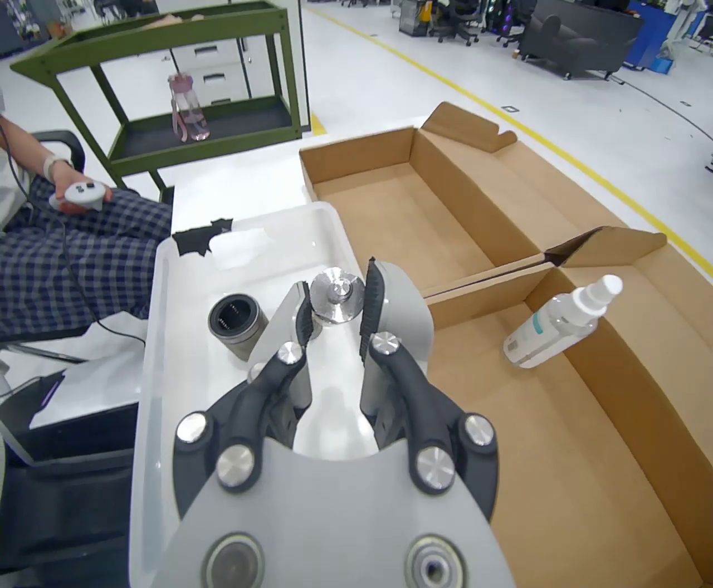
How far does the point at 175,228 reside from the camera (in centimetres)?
44.9

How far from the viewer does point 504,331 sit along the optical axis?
0.308 m

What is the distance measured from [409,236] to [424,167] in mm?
154

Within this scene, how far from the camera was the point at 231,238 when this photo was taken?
1.008 feet

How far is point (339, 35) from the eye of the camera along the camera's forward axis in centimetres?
341.1

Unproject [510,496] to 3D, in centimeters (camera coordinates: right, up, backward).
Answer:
(14.9, -19.0, -22.1)

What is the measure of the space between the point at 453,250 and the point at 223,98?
80.47 inches

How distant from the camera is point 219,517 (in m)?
0.049

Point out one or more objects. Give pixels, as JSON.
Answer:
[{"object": "sleeve", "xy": [238, 326]}]

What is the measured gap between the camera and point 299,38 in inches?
58.29

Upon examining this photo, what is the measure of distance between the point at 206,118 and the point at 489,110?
2.094 metres

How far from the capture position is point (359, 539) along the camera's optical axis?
4.7 cm

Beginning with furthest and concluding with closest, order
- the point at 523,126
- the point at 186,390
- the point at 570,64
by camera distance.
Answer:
the point at 570,64 → the point at 523,126 → the point at 186,390

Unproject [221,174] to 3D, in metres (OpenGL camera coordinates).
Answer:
(-0.244, 0.219, -0.530)

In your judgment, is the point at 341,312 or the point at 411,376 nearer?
the point at 411,376

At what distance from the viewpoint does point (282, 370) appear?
0.275 feet

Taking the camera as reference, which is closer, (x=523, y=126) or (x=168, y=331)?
(x=168, y=331)

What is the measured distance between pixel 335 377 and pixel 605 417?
28.6 cm
